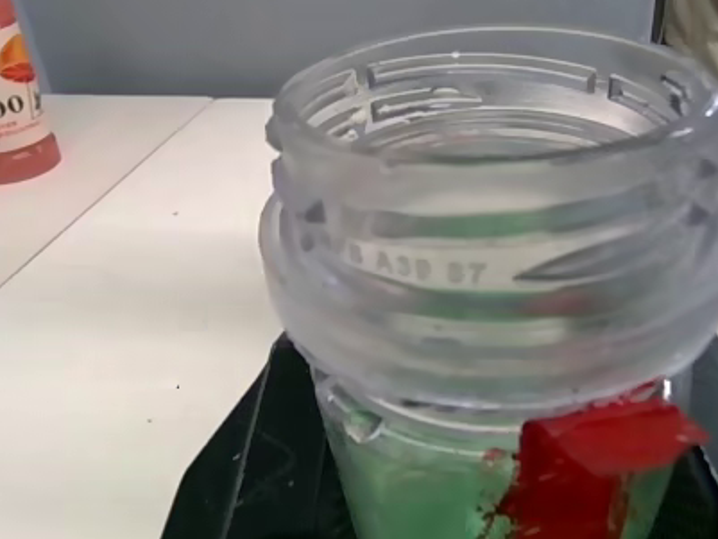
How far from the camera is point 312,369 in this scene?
0.07 m

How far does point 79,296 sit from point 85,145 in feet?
0.74

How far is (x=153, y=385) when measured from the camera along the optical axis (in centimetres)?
32.5

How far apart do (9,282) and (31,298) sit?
2.6 cm

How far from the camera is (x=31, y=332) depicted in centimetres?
36.7

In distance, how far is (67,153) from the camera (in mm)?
565

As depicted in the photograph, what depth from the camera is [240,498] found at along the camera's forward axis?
0.202 feet

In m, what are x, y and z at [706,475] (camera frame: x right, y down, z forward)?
(0.030, 0.018, 0.059)

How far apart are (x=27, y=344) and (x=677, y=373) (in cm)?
35.1

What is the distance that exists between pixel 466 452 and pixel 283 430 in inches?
0.68

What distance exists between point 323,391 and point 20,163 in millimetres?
513

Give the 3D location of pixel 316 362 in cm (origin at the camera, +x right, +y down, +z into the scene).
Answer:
(-0.4, 0.8, 6.5)

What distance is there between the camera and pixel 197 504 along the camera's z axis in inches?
2.45

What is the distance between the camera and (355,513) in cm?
6.7

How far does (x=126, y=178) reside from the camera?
516mm

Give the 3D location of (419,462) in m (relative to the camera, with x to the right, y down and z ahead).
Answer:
(0.005, 0.016, 0.060)

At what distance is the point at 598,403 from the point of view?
0.197ft
